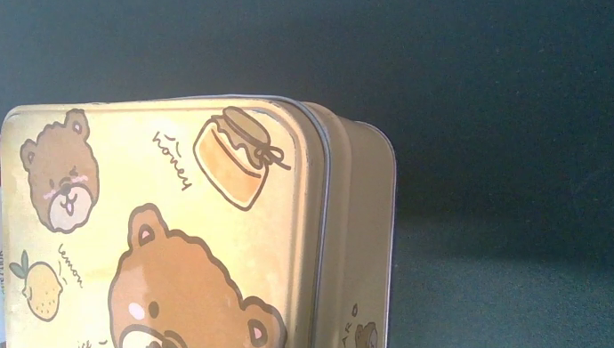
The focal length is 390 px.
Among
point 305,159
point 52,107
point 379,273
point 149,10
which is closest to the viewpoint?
point 305,159

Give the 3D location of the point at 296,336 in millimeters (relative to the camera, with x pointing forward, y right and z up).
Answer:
(106, -3, -45)

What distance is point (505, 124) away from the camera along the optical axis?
13.9 cm

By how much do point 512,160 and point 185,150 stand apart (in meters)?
0.12

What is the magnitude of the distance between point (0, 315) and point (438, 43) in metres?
0.34

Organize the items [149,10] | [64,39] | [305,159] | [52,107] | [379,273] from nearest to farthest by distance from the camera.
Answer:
[305,159]
[379,273]
[52,107]
[149,10]
[64,39]

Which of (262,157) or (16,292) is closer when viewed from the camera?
(262,157)

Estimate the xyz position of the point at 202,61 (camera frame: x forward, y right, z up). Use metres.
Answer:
(0.226, -0.061, 0.066)

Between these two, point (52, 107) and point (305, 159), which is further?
point (52, 107)

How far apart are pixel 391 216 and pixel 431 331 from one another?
1.87 inches

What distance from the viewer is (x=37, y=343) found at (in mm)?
186

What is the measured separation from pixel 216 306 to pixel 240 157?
0.05 meters

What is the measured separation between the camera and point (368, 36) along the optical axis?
170mm

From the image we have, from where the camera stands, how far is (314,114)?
0.363 ft

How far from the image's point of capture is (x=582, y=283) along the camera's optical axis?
124mm

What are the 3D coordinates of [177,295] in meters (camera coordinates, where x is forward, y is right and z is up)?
(0.132, -0.044, -0.041)

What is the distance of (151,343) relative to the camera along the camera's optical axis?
0.460ft

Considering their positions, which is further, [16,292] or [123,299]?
[16,292]

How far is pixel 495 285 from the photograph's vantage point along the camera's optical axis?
138mm

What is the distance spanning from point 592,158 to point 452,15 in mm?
74

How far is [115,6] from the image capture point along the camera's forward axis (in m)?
0.28

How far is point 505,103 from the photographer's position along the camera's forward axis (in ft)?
0.46

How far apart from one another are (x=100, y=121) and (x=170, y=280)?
2.78 inches
